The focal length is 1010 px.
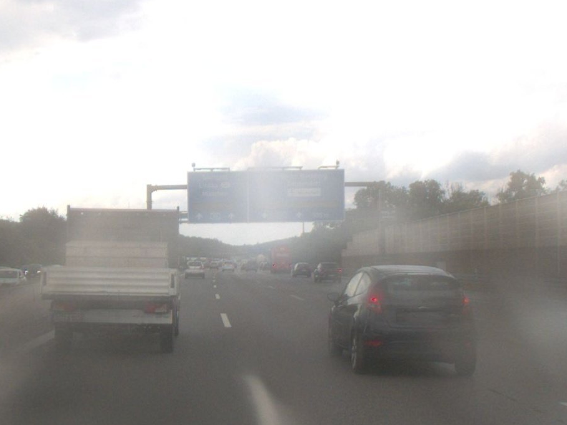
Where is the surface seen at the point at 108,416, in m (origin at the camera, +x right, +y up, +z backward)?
(-1.76, -1.96, -9.99)

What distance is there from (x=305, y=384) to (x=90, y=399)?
2967 millimetres

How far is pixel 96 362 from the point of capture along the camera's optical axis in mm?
15165

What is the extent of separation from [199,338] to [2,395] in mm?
8862

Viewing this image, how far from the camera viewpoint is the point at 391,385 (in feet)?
39.7

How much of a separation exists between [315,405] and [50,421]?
9.54ft

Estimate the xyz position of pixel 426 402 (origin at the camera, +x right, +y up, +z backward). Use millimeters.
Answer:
(1610, -2054, -11478)

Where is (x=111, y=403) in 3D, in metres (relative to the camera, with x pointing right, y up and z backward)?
(-1.86, -1.98, -10.76)

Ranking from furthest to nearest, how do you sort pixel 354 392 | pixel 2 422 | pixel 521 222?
pixel 521 222 > pixel 354 392 > pixel 2 422

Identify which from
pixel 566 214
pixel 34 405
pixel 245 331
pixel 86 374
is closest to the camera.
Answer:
pixel 34 405

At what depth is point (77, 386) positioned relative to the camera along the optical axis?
12172 mm

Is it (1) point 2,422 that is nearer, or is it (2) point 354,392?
(1) point 2,422

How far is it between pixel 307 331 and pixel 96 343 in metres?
8.26

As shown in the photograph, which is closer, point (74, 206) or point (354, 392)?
point (354, 392)

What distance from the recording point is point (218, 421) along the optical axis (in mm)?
9657

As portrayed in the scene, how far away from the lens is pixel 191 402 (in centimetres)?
1093

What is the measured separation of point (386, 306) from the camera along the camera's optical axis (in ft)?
40.2

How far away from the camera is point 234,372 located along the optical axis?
1389cm

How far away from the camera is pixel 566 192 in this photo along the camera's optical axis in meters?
60.3

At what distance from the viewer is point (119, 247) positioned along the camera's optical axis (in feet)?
51.3

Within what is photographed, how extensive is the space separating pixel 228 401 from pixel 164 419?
5.04ft

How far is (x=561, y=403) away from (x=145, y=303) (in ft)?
18.3
